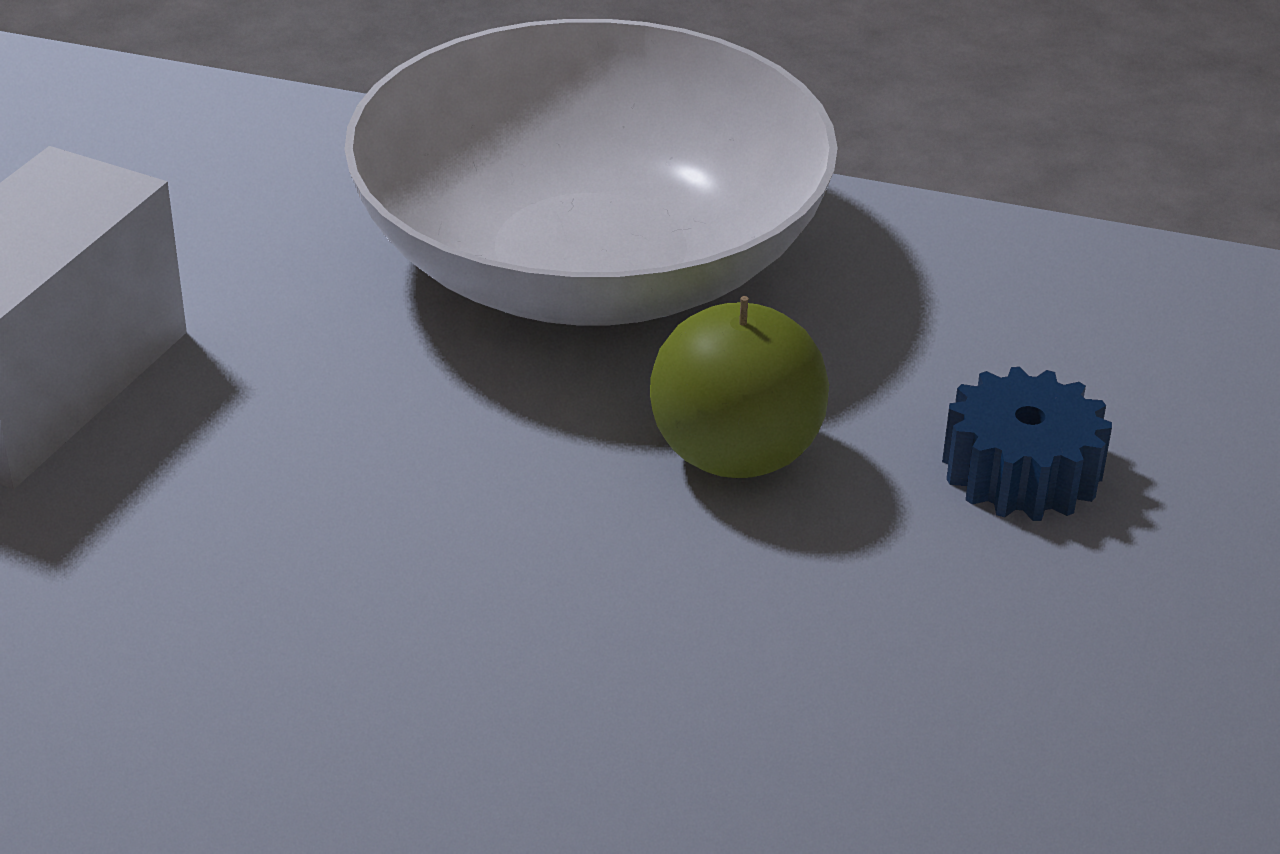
Say how far point (697, 409) is from the bowl at (590, 167).
A) 203 millimeters
B) 121 millimeters
A) 203 millimeters
How far is the bowl at (590, 167) from me, looking through this camera?
A) 933 millimeters
B) 2939 millimeters
C) 5217 millimeters
D) 1656 millimeters
A) 933 millimeters
Find the depth of the gear at (1026, 443).
A) 2026 millimeters
B) 772 millimeters
C) 3283 millimeters
D) 1251 millimeters
B) 772 millimeters
Range to point (857, 641)?
A) 223 millimeters
B) 730 millimeters
C) 123 millimeters
D) 403 millimeters
B) 730 millimeters
Tell me how far it is between the gear at (1026, 443) and point (148, 713).
A) 140 millimeters
B) 296 millimeters
B) 296 millimeters
Does point (653, 56) lie farther from the camera than point (394, 23)?
A) No
B) Yes
A) No
Does point (697, 409) sit beyond the 1500 millimeters mark from the camera?
A) No
B) Yes
A) No
